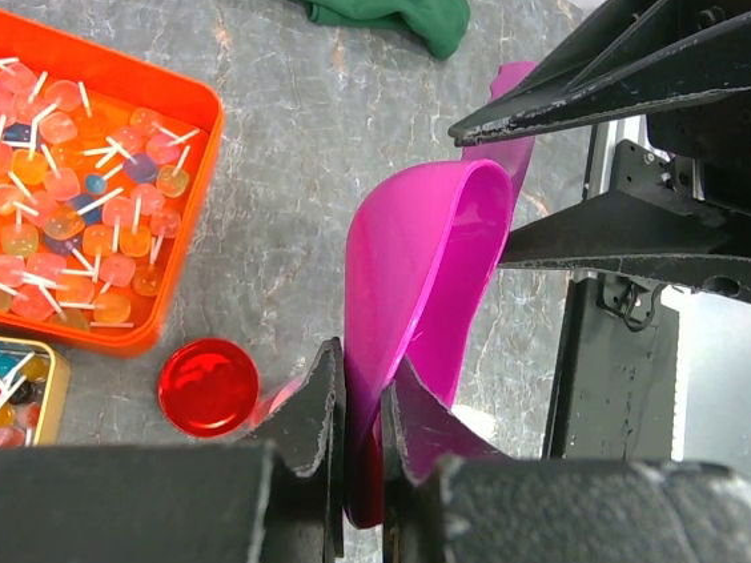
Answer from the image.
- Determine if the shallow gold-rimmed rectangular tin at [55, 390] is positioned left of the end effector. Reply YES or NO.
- YES
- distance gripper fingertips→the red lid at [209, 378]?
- 23.5 cm
